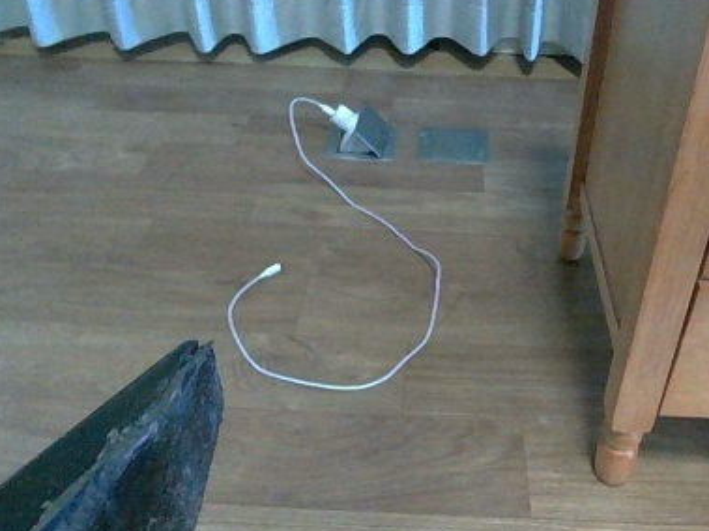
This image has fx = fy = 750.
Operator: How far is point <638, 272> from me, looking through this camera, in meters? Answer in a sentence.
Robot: In camera coordinates, point <638, 272> has a depth of 0.567 m.
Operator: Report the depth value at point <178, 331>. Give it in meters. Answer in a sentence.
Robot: The camera is separated from point <178, 331> by 0.922 m.
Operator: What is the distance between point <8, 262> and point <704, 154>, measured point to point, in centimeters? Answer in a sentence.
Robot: The vector from point <8, 262> to point <704, 154> has a length of 90.0 cm.
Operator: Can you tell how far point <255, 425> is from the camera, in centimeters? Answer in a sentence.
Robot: Relative to the camera, point <255, 425> sits at a depth of 80.0 cm.
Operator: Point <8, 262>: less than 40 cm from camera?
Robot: No.
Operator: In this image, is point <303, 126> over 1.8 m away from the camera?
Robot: No.
